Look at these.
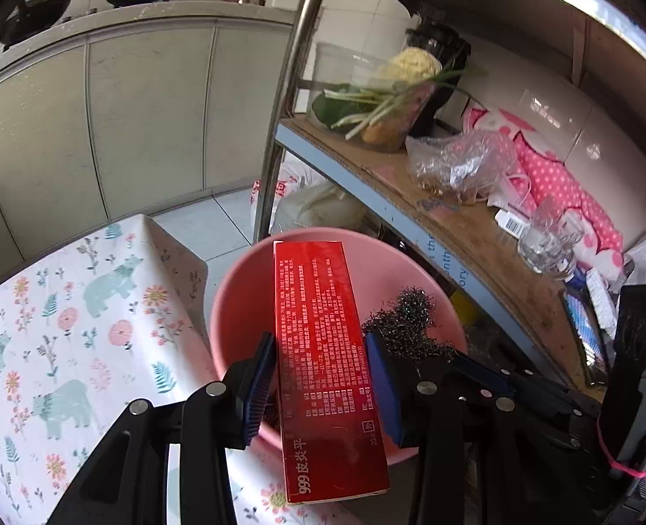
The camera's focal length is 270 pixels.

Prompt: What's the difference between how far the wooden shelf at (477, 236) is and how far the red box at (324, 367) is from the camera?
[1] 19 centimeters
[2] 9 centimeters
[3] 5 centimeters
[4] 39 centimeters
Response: [1]

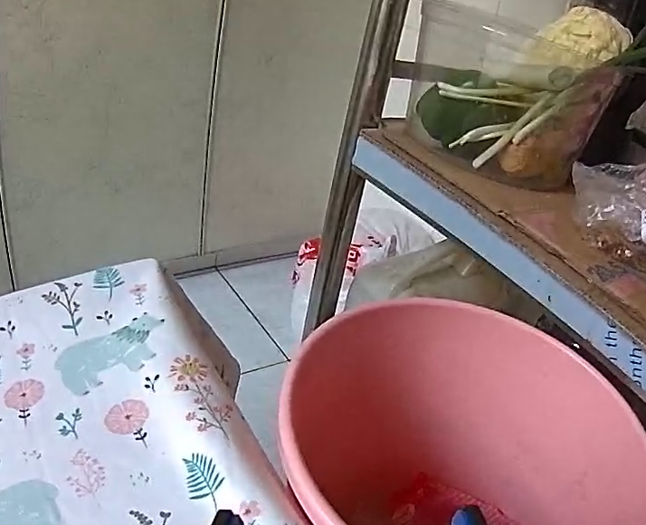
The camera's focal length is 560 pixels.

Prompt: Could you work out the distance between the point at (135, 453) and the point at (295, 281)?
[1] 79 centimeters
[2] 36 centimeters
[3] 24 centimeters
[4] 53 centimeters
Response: [1]

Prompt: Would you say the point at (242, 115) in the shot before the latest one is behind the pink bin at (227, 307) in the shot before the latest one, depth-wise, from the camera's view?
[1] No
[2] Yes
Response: [2]

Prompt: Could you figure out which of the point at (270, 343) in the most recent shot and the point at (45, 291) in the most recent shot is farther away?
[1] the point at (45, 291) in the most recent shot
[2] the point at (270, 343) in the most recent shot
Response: [2]

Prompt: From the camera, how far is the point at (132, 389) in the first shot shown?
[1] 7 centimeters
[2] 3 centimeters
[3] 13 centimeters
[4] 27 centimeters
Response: [3]

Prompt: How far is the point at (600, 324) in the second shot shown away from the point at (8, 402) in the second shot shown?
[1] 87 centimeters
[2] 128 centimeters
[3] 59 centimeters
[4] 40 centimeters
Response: [4]

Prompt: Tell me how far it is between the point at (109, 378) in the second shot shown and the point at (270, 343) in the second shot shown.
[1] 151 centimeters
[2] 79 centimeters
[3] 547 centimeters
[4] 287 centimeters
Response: [2]

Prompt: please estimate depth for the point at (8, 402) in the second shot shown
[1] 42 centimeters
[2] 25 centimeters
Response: [2]

